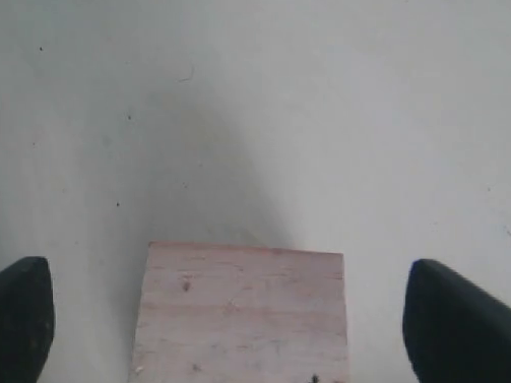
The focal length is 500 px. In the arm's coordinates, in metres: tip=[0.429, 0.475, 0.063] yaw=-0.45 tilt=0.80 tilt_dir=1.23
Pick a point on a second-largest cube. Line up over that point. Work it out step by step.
Second-largest cube: at (240, 328)
Going straight down, the gripper lands at: (234, 304)
Gap right in the picture ≈ 0.002 m
Gap up in the picture ≈ -0.007 m
Picture right, in the arm's axes = (cos(yaw), sin(yaw)) = (cos(-0.45), sin(-0.45)) = (0.900, -0.435)
Picture up, in the arm's axes = (-sin(yaw), cos(yaw)) = (0.435, 0.900)
Move = gap right × picture right + gap up × picture up = 0.002 × (0.900, -0.435) + (-0.007) × (0.435, 0.900) = (-0.001, -0.007) m
Target = tip + move = (0.429, 0.475) + (-0.001, -0.007) = (0.428, 0.468) m
Distance to move = √((-0.001)² + (-0.007)²) = 0.007 m
Already lined up (within 0.02 m)? 0.007 < 0.02, so yes
